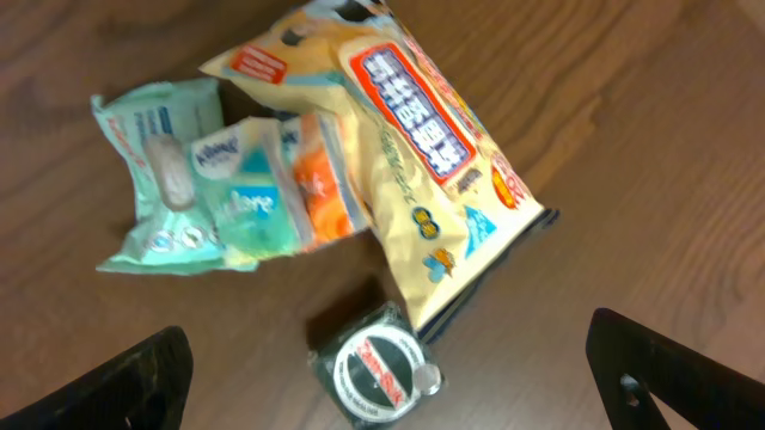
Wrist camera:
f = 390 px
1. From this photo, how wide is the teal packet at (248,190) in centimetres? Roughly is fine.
Measured across, the teal packet at (248,190) comes to 5 centimetres.
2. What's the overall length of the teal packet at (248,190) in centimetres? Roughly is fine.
Measured end to end, the teal packet at (248,190) is approximately 7 centimetres.
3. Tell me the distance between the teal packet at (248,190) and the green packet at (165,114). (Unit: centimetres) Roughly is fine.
The distance separating the teal packet at (248,190) and the green packet at (165,114) is roughly 8 centimetres.
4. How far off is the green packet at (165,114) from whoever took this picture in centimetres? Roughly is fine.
Relative to the camera, the green packet at (165,114) sits at a depth of 23 centimetres.
